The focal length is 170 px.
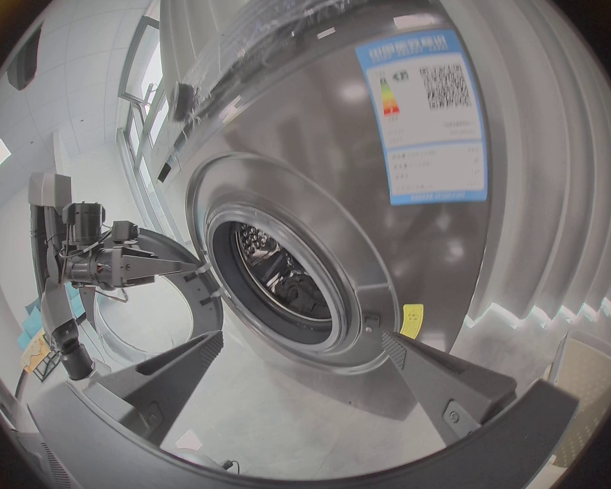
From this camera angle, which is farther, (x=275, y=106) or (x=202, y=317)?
(x=202, y=317)

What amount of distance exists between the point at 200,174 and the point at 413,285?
30.1cm

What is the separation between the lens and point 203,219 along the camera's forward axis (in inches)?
11.80

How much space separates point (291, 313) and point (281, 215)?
12.83 inches

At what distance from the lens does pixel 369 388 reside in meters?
0.271

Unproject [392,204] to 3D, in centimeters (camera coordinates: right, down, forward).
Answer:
(6.1, -2.8, 11.3)

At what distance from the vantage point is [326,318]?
1.252 ft

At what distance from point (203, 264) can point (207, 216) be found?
17.2 cm

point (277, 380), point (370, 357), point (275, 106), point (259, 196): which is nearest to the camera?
point (275, 106)

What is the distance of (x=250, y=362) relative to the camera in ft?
2.107

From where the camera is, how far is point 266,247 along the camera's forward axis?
2.027 ft

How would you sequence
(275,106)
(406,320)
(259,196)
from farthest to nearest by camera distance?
(259,196) → (406,320) → (275,106)

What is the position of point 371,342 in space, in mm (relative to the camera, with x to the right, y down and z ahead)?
(90, 133, 207)

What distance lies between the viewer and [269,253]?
619 mm

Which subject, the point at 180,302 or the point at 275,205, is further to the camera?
the point at 180,302

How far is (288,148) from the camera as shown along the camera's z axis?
13.2 centimetres

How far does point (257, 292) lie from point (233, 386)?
19.14 inches

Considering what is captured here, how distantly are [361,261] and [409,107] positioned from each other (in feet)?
0.410

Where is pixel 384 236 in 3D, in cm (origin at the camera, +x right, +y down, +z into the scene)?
(6.2, -0.6, 12.8)

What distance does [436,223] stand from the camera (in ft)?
0.331

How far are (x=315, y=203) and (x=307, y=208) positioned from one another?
0.011m

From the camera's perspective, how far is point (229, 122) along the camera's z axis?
14.6 centimetres

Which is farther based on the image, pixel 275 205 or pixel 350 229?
pixel 275 205
